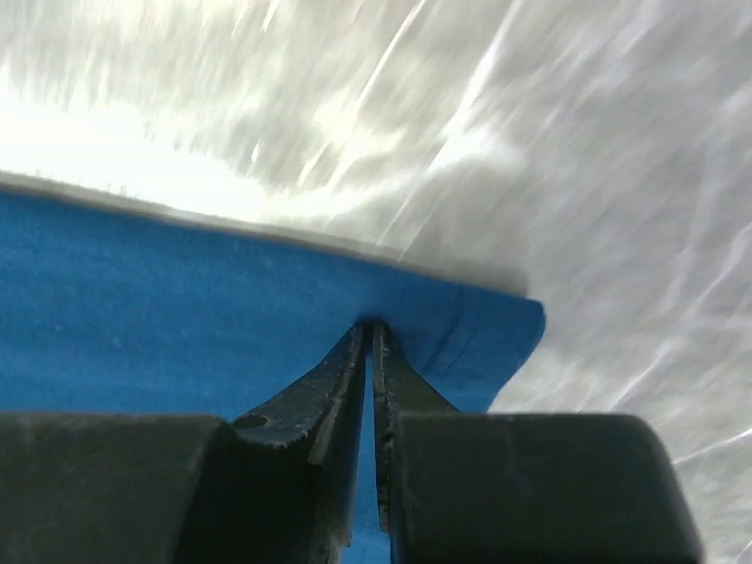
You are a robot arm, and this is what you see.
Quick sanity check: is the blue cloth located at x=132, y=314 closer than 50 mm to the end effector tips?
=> no
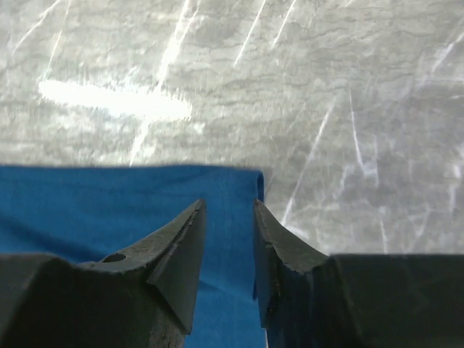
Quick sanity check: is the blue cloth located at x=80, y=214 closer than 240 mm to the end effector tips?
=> yes
